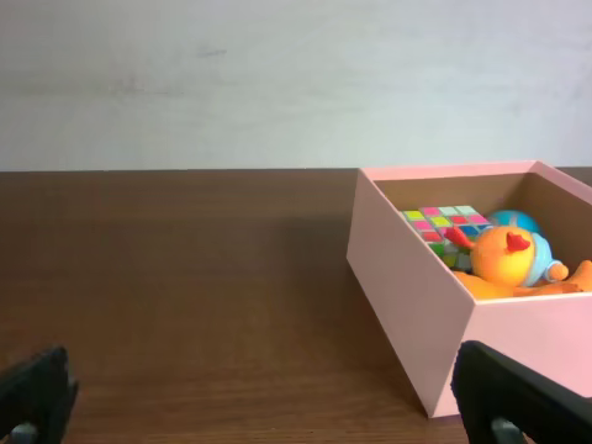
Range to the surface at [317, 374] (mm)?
302 mm

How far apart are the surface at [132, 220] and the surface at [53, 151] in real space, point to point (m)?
0.223 m

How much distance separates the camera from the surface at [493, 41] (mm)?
572 mm

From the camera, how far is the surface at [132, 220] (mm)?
479 mm

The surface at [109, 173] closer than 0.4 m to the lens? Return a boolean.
False

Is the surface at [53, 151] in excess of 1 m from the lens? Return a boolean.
False

